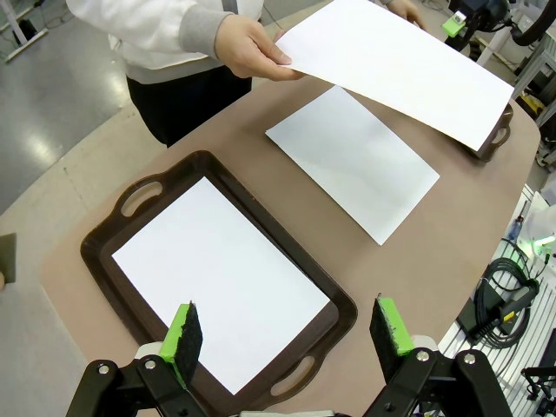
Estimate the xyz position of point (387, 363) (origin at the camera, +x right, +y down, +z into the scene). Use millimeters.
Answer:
(45, 61, 110)

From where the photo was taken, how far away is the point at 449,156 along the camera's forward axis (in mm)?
604

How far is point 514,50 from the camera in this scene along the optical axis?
2.239 metres

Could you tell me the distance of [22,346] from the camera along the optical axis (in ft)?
3.710

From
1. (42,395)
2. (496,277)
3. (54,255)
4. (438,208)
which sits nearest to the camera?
(54,255)

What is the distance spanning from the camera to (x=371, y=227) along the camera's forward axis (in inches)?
20.93

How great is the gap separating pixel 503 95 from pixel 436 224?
0.274 metres

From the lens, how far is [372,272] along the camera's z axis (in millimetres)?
502

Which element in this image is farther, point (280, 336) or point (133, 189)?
point (133, 189)

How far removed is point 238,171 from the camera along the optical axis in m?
0.552

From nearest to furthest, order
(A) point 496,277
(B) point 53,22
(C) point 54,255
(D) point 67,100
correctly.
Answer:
(C) point 54,255
(A) point 496,277
(D) point 67,100
(B) point 53,22

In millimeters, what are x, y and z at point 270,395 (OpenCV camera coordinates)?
(-8, 274, 409)

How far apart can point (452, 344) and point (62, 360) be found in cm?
158.6

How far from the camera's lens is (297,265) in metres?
0.491

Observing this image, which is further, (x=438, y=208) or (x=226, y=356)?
(x=438, y=208)

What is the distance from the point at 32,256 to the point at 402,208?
67.85 inches

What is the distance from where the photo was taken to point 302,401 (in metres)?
0.418

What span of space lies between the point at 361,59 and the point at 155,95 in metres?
0.485

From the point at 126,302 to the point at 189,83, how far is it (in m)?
0.482

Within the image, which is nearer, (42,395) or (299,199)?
(299,199)

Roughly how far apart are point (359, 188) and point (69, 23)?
2.977 m

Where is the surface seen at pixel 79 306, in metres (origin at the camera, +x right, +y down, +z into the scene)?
(-0.335, 0.163, 0.444)

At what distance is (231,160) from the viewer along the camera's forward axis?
1.837 feet
